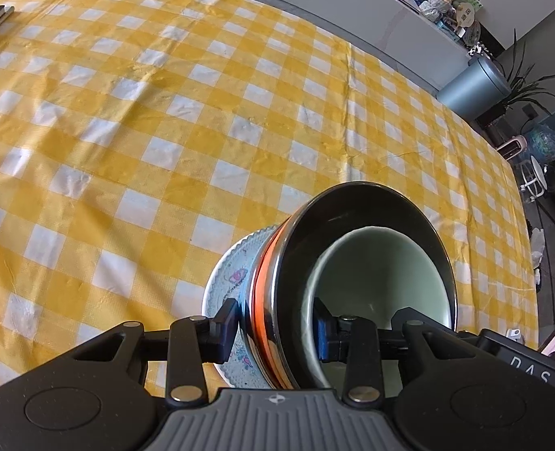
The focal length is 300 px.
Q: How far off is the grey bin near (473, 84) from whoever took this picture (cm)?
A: 116.0 cm
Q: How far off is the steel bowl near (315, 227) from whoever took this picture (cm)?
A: 13.5 cm
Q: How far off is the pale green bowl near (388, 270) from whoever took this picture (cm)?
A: 15.6 cm
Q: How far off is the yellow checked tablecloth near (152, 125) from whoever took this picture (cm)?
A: 24.3 cm
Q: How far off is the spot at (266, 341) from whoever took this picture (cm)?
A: 10.8 cm
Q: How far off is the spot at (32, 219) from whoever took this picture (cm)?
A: 17.4 cm
